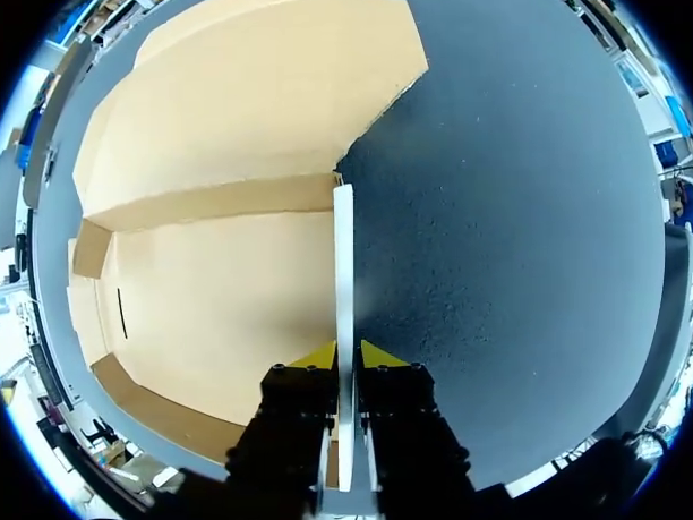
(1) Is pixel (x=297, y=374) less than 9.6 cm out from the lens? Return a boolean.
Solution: True
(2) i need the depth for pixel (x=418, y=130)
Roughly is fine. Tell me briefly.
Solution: It's 10 cm away.
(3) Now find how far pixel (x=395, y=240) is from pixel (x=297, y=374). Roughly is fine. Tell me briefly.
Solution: 7 cm
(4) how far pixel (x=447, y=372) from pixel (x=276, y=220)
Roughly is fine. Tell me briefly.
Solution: Just about 12 cm.
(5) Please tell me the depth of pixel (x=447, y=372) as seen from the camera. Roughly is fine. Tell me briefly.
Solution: I'd say 11 cm.
